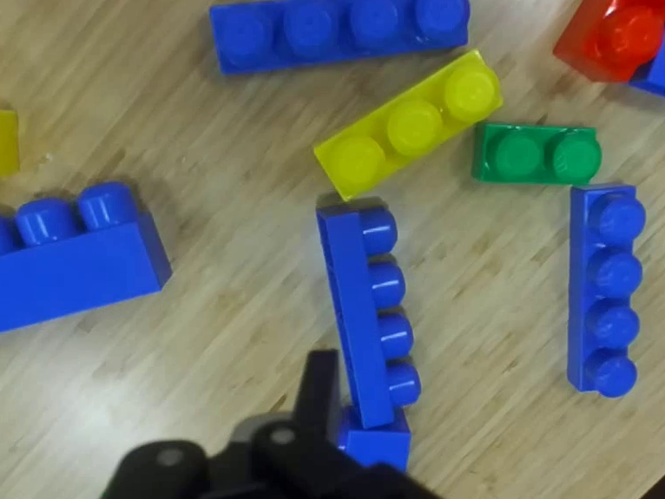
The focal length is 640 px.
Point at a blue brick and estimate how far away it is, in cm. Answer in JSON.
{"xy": [608, 210], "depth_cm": 33.6}
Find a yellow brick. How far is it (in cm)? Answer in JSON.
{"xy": [453, 100], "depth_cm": 28.5}
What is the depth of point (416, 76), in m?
0.335
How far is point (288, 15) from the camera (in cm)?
28.6
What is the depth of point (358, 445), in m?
0.365
